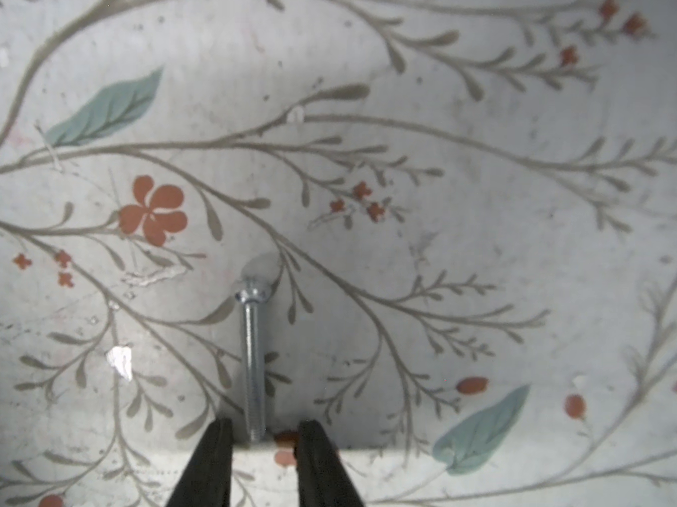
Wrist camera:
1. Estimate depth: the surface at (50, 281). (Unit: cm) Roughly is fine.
7 centimeters
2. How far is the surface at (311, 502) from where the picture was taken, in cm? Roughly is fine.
7 centimeters
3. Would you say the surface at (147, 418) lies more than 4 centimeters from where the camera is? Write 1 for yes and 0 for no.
1
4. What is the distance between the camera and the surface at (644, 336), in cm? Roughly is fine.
11 centimeters
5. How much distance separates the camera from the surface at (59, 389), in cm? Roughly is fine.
8 centimeters
